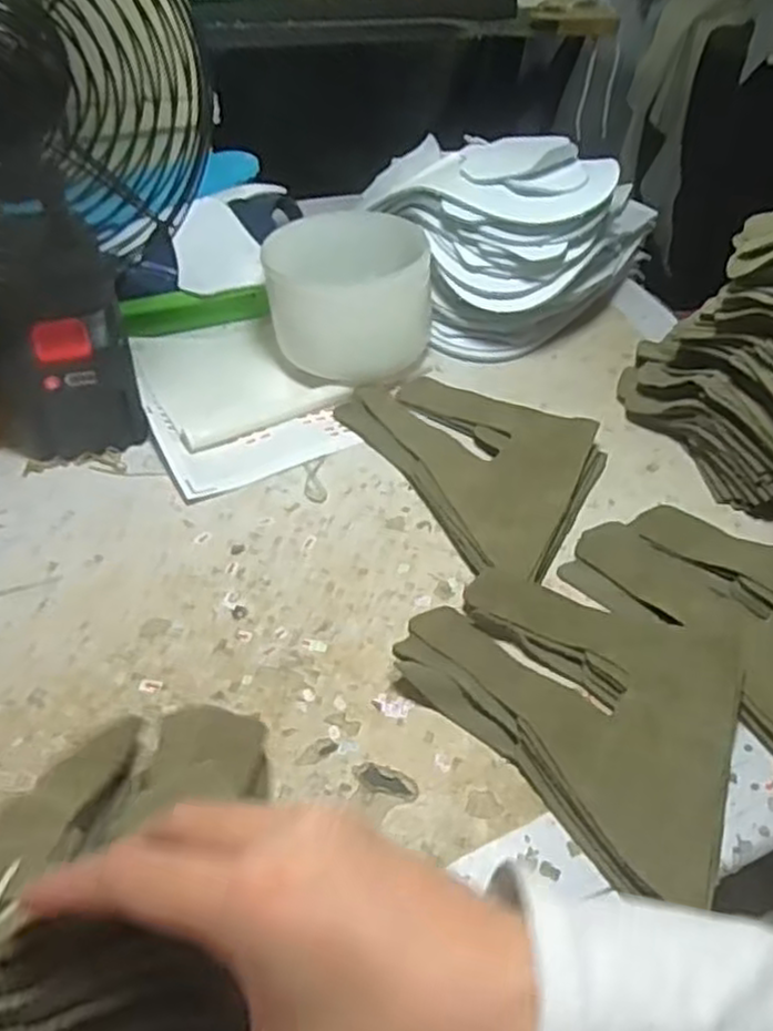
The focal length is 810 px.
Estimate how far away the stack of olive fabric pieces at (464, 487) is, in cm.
56.8
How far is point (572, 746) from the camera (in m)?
0.425
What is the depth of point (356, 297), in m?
0.585
